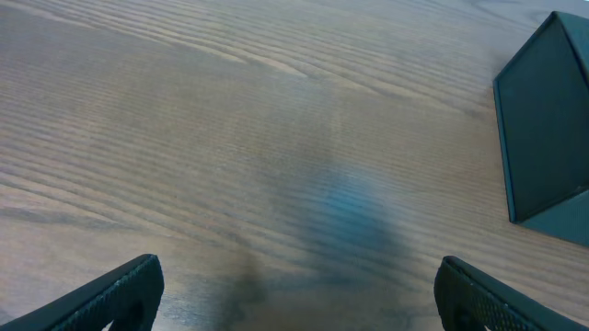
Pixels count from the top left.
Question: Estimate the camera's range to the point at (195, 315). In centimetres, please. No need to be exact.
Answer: 17 cm

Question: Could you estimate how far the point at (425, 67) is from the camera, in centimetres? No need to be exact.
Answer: 33 cm

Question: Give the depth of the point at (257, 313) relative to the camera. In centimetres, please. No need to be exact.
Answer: 18 cm

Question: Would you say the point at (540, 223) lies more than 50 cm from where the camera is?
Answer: No

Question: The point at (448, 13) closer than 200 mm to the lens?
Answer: No

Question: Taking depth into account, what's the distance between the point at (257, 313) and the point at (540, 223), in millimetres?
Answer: 215 mm

